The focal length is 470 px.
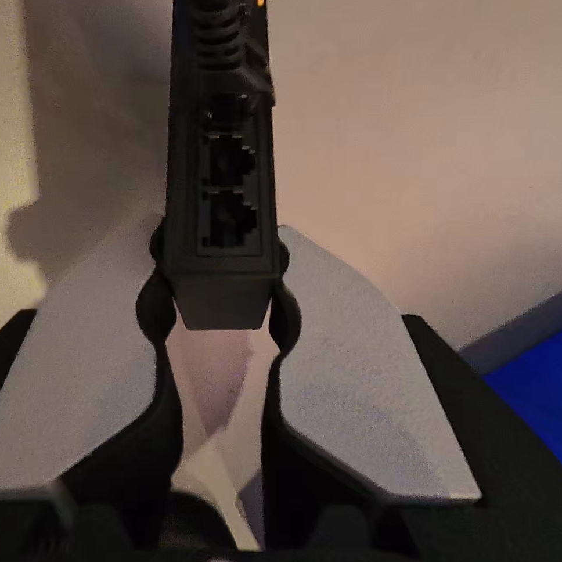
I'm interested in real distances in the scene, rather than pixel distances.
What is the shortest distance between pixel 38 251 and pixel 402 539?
0.150 metres

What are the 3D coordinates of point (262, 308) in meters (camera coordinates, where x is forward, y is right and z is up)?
(0.117, -0.006, -0.007)

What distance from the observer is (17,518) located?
0.182 ft

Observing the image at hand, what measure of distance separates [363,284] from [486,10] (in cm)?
16.9

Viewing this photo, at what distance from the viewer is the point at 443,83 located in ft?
0.688

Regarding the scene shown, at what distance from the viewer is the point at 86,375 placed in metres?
0.075

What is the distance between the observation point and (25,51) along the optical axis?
0.468ft

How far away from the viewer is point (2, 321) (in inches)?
6.42

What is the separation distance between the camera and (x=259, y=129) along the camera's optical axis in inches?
4.07

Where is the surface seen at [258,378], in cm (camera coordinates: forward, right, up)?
(21.5, -1.2, -4.5)

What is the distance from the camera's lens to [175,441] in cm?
7.8

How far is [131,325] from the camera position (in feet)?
0.282

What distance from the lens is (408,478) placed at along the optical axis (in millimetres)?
67

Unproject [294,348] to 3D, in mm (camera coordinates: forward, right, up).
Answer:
(86, 2, -12)
